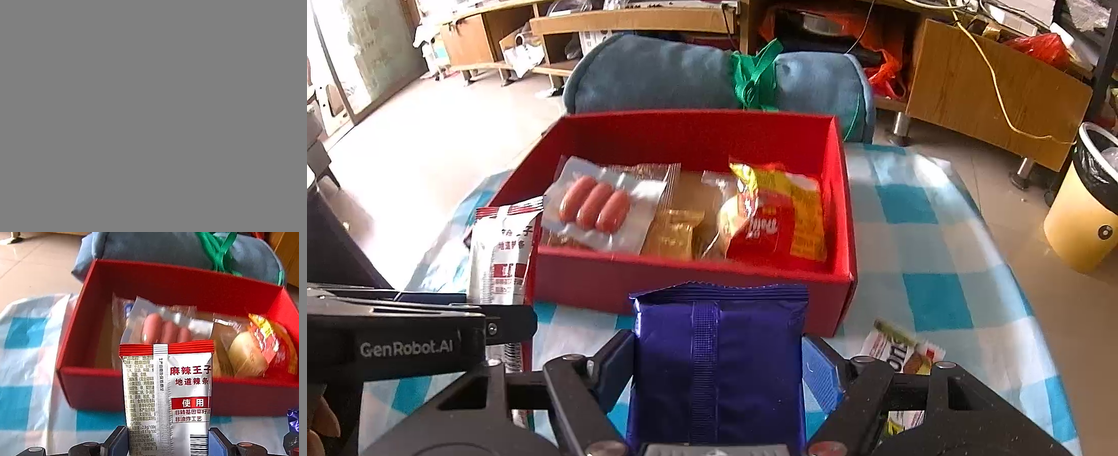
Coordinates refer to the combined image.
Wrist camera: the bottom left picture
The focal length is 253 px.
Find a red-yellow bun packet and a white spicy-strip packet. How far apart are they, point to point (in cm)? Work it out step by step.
Red-yellow bun packet: pixel (268, 347), depth ~ 26.9 cm
White spicy-strip packet: pixel (170, 404), depth ~ 15.0 cm
Offset across the image ~ 12.1 cm
Depth offset = 26.9 - 15.0 = 11.9 cm
Distance = sqrt(offset across the image**2 + depth offset**2) = sqrt(12.1**2 + 11.9**2) = 17.0 cm
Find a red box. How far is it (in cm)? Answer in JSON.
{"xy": [94, 390], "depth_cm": 21.9}
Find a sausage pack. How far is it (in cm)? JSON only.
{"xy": [167, 326], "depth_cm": 24.6}
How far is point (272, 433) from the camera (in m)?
0.271
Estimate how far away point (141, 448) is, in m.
0.146
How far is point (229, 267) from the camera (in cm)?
39.3
